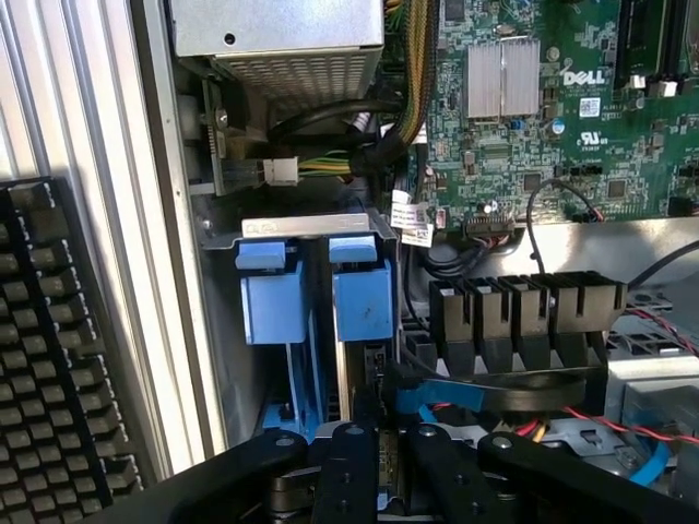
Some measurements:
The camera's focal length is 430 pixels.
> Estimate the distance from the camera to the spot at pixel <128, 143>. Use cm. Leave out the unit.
29.7
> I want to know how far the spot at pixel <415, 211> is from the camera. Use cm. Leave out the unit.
22.7
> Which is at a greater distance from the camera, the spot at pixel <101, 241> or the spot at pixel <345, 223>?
spot at pixel <101, 241>
